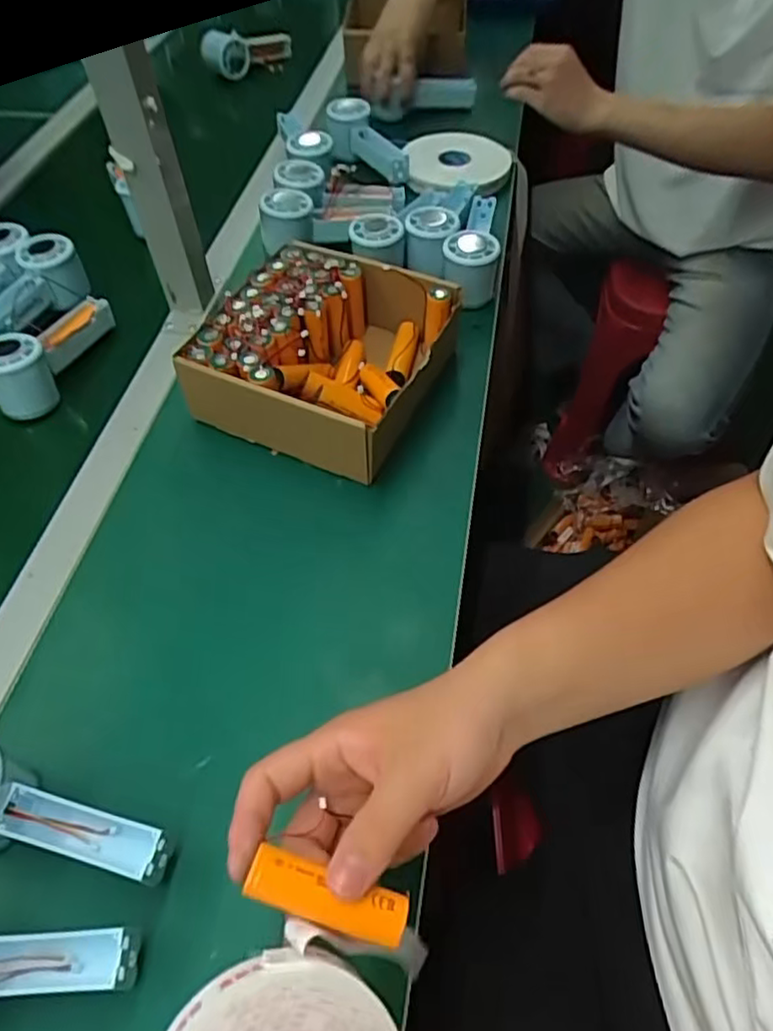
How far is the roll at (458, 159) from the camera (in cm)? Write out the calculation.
Edges: (408, 162), (513, 162)
True span ≈ 13.5 cm
Span in the image = 513 - 408 = 105 px
Focal length ≈ 660 px
Distance = focal length × true span / span in the image = 660 × 13.5 / 105 = 84.9 cm
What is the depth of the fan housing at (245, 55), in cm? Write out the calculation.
Edges: (199, 51), (292, 56)
True span ≈ 14.2 cm
Span in the image = √((292 - 199)² + (56 - 51)²) = 93 px
Distance = focal length × true span / span in the image = 660 × 14.2 / 93 = 100.8 cm
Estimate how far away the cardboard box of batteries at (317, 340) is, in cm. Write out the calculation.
Edges: (208, 311), (428, 395)
True span ≈ 21.3 cm
Span in the image = √((428 - 208)² + (395 - 311)²) = 235 px
Distance = focal length × true span / span in the image = 660 × 21.3 / 235 = 59.8 cm
